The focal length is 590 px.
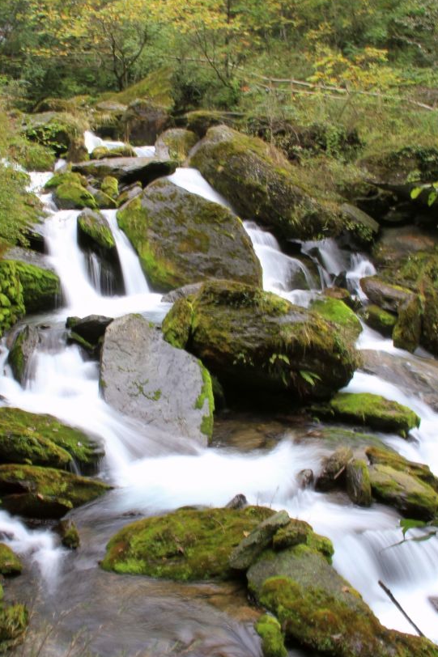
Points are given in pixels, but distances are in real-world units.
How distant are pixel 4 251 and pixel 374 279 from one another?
6828 mm

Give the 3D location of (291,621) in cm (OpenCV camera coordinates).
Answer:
(45, 179, 369)

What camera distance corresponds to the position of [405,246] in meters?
12.9

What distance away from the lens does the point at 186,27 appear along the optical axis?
50.8ft

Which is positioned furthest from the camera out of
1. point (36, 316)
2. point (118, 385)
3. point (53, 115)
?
point (53, 115)

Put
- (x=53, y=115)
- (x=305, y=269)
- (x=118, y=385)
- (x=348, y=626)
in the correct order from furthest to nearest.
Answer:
1. (x=53, y=115)
2. (x=305, y=269)
3. (x=118, y=385)
4. (x=348, y=626)

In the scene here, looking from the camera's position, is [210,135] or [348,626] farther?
[210,135]

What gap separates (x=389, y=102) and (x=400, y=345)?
23.5ft

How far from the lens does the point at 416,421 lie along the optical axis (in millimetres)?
7477

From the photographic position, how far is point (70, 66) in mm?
19027

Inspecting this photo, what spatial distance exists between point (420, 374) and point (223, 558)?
546cm

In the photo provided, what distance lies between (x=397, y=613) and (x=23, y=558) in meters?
2.77

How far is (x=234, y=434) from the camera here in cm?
681

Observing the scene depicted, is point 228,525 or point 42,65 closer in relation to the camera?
point 228,525

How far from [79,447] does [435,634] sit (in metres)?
3.39

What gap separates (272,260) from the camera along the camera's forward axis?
454 inches

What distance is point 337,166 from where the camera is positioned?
43.9 ft

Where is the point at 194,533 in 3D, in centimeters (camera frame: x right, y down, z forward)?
(-18, 155, 451)

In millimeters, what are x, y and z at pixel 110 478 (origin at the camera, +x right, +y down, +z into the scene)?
(-1050, 1449, 5753)

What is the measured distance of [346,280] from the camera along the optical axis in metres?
11.7

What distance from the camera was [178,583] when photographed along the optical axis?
13.7ft

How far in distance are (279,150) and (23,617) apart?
12.3m

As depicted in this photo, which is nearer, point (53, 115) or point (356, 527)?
point (356, 527)
